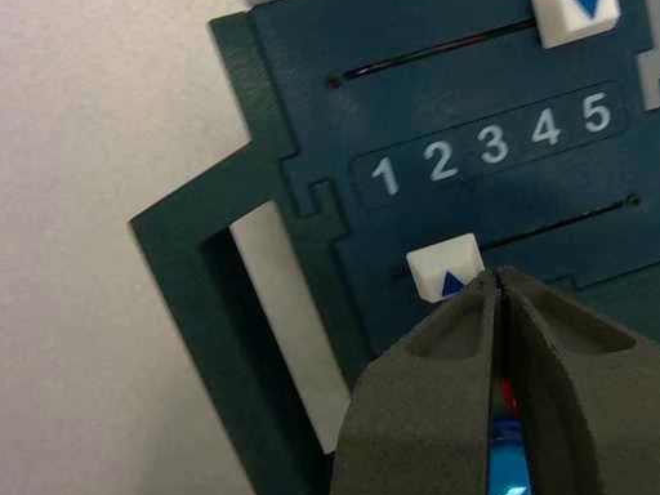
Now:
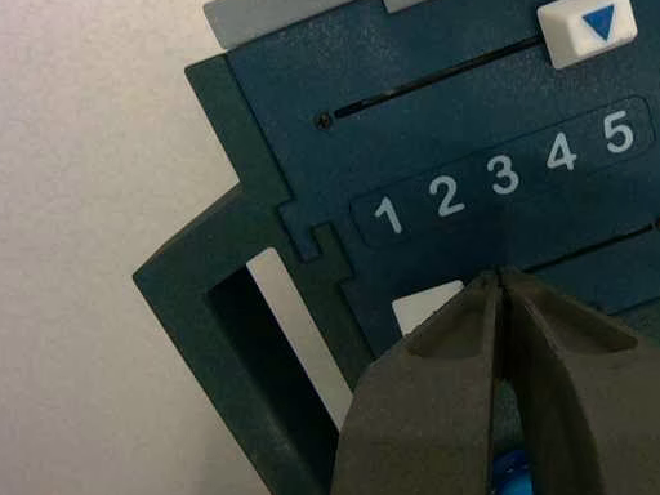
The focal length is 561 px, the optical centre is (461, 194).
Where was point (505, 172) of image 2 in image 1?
[495, 142]
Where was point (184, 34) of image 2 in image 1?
[185, 20]
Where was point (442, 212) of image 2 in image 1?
[435, 176]
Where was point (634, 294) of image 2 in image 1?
[605, 267]
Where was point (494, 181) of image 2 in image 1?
[484, 149]
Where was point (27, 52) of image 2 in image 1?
[22, 25]
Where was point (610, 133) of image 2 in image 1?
[589, 113]
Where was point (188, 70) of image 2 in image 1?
[212, 24]
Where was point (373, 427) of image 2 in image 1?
on the gripper
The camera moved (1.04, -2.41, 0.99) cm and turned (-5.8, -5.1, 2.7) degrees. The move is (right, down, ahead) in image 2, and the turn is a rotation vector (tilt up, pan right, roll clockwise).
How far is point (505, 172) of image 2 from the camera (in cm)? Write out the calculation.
Match in image 1: (495, 142)
Lens distortion: small
Without the rotation = (495, 142) rotated by (5.8, 5.1, -2.7) degrees = (543, 80)
Disparity in y = 80 - 172 = -92 px
Pixels from centre = 80 - 194 = -114 px
Depth = (focal length * move down - pixels from centre * move ahead) / disparity = (561 * (-2.41) - (-114) * 0.99) / (-92) = (-1352.01 - (-112.86)) / (-92) = -1239.15 / (-92) = 13.5 cm
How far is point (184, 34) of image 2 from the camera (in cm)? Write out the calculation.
Match in image 1: (185, 20)
Lens distortion: small
Without the rotation = (185, 20) rotated by (5.8, 5.1, -2.7) degrees = (227, -24)
Disparity in y = -24 - 34 = -58 px
Pixels from centre = -24 - 194 = -218 px
Depth = (focal length * move down - pixels from centre * move ahead) / disparity = (561 * (-2.41) - (-218) * 0.99) / (-58) = (-1352.01 - (-215.82)) / (-58) = -1136.19 / (-58) = 19.6 cm
